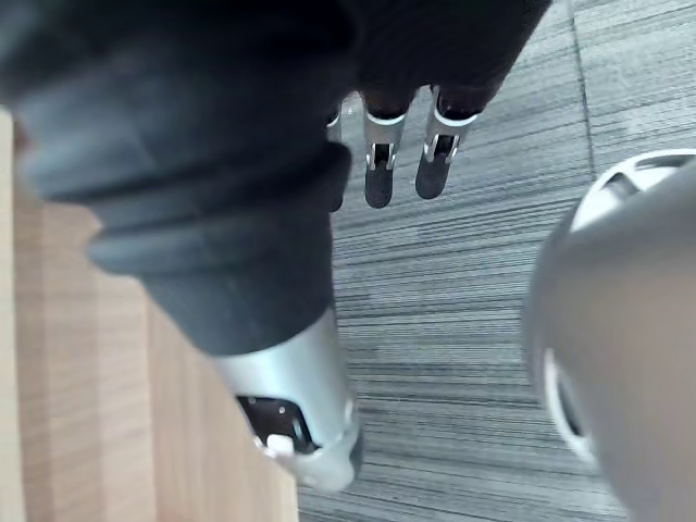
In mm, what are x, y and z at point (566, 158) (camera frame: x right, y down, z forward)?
(342, -173, 494)

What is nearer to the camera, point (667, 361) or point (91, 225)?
point (667, 361)

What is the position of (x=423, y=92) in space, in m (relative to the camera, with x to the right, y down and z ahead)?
(0.155, -0.327, 0.598)

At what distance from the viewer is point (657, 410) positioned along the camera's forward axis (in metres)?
0.10

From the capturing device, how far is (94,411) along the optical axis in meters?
0.67

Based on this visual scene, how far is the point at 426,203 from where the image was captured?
58.7cm

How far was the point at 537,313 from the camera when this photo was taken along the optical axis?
15.2cm

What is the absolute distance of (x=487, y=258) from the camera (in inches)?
21.28

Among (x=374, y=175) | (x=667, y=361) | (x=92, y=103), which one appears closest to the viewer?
(x=92, y=103)

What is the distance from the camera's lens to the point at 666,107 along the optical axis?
44.0cm

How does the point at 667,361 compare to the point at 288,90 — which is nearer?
the point at 288,90

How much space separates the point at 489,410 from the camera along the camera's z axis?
1.760 feet

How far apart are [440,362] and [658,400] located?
491 millimetres

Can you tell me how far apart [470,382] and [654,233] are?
501 mm

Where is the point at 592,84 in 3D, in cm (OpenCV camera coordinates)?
(37.2, -27.7, 47.9)

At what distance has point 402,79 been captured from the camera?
6.2cm

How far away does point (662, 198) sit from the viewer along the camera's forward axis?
108mm

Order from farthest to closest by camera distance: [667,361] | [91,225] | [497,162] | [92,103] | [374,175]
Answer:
[91,225]
[497,162]
[374,175]
[667,361]
[92,103]

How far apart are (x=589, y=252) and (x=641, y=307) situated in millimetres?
30

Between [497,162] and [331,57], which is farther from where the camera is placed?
[497,162]

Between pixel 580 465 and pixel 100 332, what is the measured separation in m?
0.91

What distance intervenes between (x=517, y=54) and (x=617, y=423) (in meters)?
0.12

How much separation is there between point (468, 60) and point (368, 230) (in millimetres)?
578
